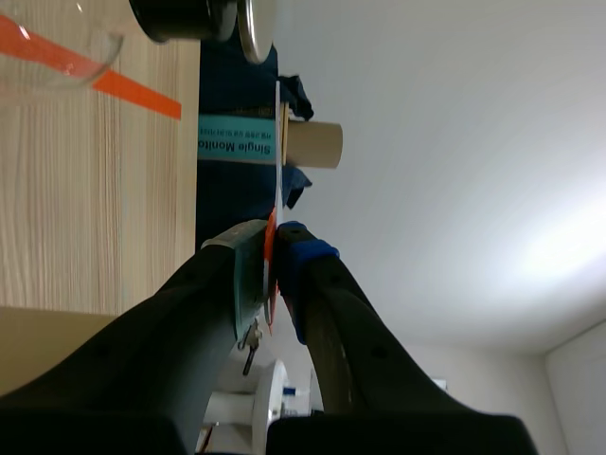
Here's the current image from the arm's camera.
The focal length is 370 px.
Comparing how far the point at (159, 141) and the point at (391, 227) are from the camera, the nearer is the point at (159, 141).
From the viewpoint of this photo, the point at (306, 216) is 150 cm away.
The point at (525, 31) and the point at (579, 210) are 75 cm apart.
The z-distance from the camera to the point at (525, 31) is 87 cm.
From the viewpoint of this photo, the point at (347, 189) is 134 cm away.
In camera coordinates, the point at (579, 154) has a depth of 112 cm.
